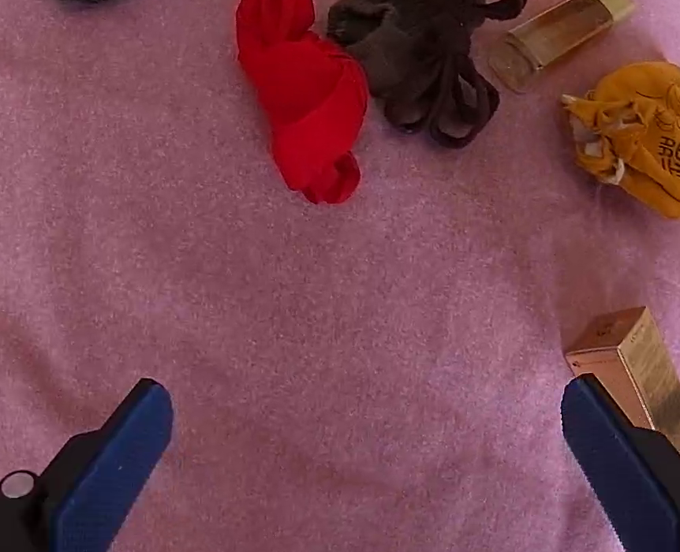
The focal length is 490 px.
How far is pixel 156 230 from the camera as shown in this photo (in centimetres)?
18.7

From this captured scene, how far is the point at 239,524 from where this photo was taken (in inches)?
7.04

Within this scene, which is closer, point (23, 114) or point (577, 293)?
point (23, 114)

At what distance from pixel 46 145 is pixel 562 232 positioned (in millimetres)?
245

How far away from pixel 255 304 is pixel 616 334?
0.517ft

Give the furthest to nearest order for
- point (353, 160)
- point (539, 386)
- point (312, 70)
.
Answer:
point (539, 386), point (353, 160), point (312, 70)

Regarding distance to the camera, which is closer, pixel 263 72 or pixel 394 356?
pixel 263 72

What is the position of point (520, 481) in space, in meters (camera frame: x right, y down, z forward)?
(0.084, 0.099, 0.205)

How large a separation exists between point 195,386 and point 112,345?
0.037 meters

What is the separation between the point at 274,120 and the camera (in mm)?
169

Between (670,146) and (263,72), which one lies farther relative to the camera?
(670,146)

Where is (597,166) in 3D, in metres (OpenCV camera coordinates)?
(0.122, -0.051, 0.202)

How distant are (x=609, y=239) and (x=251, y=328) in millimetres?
184

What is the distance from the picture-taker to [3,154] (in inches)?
6.92

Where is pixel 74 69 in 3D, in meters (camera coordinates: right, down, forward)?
(-0.124, -0.093, 0.185)

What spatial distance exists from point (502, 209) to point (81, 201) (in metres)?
0.187

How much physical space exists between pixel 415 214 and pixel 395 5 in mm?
92

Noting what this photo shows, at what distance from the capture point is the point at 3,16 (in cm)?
17.8

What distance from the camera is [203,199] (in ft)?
0.626

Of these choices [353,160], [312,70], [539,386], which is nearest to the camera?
[312,70]

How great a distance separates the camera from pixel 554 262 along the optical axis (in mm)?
218

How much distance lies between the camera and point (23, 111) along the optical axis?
0.179 metres

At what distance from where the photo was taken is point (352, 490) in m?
0.190
